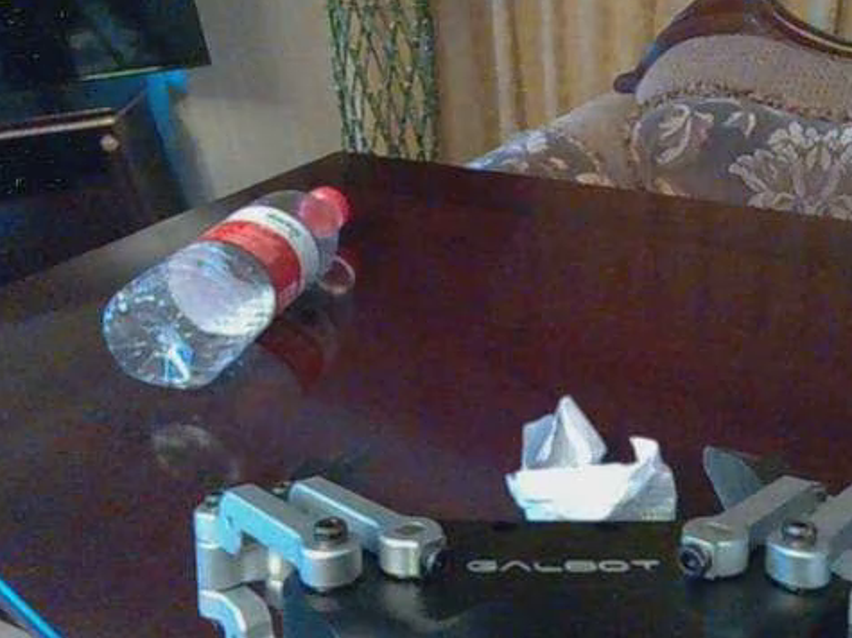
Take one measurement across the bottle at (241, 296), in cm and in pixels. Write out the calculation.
True span ~ 5.9 cm
Edges: (200, 235), (264, 330)
Span in pixels = sqrt((264 - 200)**2 + (330 - 235)**2) = 115 px
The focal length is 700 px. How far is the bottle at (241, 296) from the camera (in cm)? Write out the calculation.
Depth = focal length * true span / span in pixels = 700 * 5.9 / 115 = 35.9 cm
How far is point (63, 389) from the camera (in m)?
0.38
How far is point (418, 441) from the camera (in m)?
0.32
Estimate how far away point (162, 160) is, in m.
2.35
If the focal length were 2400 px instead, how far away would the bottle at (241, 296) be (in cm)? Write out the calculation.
Depth = focal length * true span / span in pixels = 2400 * 5.9 / 115 = 123.1 cm
